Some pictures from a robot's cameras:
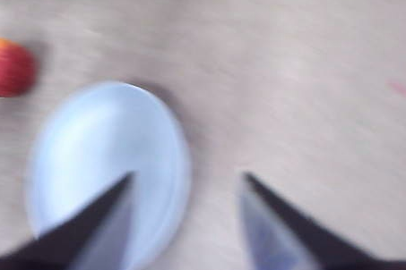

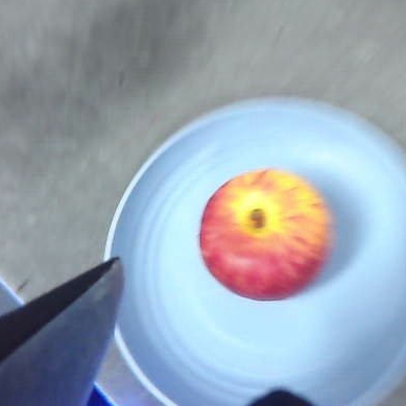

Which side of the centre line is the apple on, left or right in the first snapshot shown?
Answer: Left.
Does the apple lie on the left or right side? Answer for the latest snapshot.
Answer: Right.
